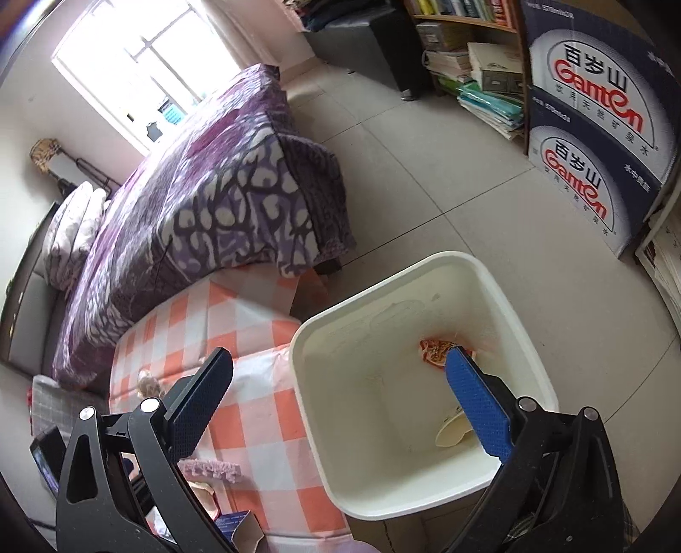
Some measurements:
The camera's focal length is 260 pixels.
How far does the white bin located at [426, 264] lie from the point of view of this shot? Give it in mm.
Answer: It's roughly 255 millimeters from the lens.
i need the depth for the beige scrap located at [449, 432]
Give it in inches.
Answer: It's 12.4 inches away.
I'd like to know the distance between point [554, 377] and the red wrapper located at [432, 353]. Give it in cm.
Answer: Approximately 25.0 centimeters.
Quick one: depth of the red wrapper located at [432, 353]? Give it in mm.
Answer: I'd say 401 millimeters.
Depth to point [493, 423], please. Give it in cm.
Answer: Point [493, 423] sits about 6.4 centimeters away.
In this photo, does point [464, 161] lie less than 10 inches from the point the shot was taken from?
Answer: no
